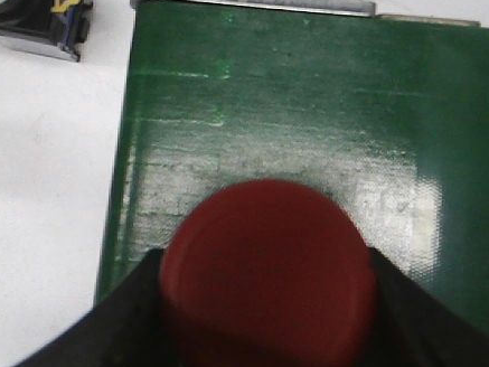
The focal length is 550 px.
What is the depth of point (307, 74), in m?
0.174
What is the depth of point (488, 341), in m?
0.082
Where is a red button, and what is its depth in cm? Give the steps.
Pixel: (269, 284)
Opposite edges: (164, 319), (369, 268)
Span in the image = √((369 - 164)² + (319 - 268)²) = 211 px
Physical span ≈ 3.9 cm
Depth = focal length × physical span / span in the image = 550 × 3.9 / 211 = 10.2 cm
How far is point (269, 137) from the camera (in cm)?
17.3
